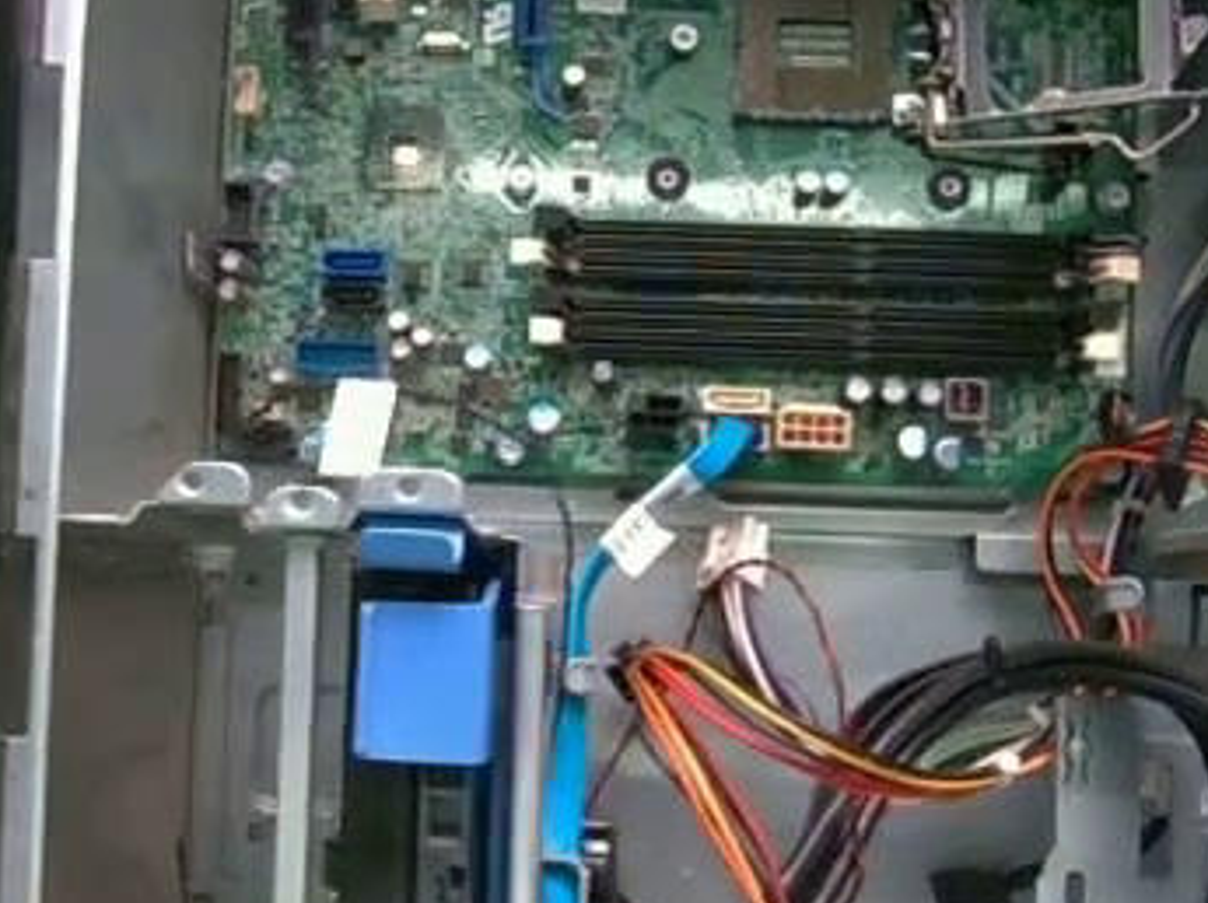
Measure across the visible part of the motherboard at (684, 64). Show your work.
True span ≈ 24.2 cm
Opposite edges: (237, 46), (1175, 85)
Apparent span = √((1175 − 237)² + (85 − 46)²) = 939 px
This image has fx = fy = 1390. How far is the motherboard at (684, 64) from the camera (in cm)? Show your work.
Distance from the camera = focal length × true span ÷ apparent span = 1390 × 24.2 ÷ 939 = 35.8 cm
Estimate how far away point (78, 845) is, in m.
0.289
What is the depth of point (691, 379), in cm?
36.4
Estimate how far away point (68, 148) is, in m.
0.220
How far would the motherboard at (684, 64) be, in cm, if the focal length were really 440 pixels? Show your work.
Distance from the camera = focal length × true span ÷ apparent span = 440 × 24.2 ÷ 939 = 11.3 cm
